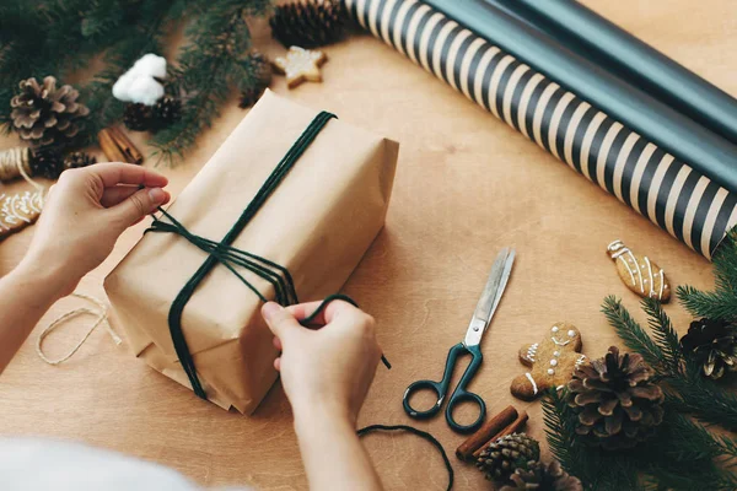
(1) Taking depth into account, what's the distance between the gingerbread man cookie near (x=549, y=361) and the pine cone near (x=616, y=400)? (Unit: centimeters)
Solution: 9.4 cm
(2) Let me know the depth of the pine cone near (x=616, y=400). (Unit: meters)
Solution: 0.923 m
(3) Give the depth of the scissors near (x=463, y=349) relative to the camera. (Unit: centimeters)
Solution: 102.8 cm
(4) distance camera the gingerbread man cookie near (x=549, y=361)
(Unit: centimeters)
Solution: 100.2 cm
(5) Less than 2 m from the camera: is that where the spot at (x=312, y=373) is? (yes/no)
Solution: yes
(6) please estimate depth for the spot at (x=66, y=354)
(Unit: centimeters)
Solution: 105.5 cm
